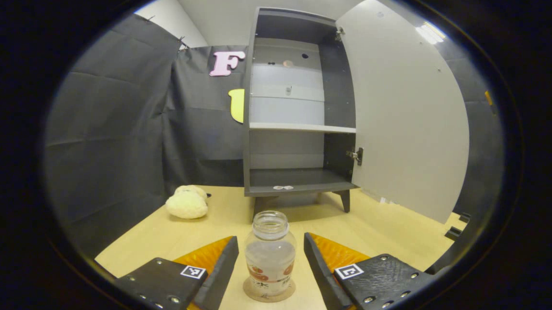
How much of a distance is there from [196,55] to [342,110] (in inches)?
51.89

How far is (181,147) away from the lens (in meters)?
0.884

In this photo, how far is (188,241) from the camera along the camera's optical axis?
300mm

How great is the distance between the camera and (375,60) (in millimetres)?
288

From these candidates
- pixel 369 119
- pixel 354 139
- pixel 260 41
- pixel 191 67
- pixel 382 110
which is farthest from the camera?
pixel 191 67

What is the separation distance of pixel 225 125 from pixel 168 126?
420mm

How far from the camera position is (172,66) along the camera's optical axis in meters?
0.850

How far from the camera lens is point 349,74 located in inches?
17.25

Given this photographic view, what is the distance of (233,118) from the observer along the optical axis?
965 millimetres

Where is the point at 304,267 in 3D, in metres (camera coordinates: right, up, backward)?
(0.067, -0.278, -0.244)

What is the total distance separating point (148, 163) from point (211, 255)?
92.1 centimetres

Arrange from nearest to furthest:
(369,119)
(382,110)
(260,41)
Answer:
1. (382,110)
2. (369,119)
3. (260,41)

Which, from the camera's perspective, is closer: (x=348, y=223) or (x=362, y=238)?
(x=362, y=238)

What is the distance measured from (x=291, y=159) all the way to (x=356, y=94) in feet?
1.322

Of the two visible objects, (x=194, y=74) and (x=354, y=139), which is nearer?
(x=354, y=139)

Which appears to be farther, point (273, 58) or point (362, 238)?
point (273, 58)

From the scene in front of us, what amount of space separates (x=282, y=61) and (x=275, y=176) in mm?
618

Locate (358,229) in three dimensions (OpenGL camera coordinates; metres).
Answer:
(0.258, -0.260, -0.373)

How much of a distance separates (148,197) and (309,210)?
2.892ft

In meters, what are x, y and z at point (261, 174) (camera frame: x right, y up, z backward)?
(-0.054, -0.085, -0.568)

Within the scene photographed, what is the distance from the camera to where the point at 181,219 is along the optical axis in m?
0.402

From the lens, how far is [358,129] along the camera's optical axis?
0.436 metres

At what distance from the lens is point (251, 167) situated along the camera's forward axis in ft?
2.143
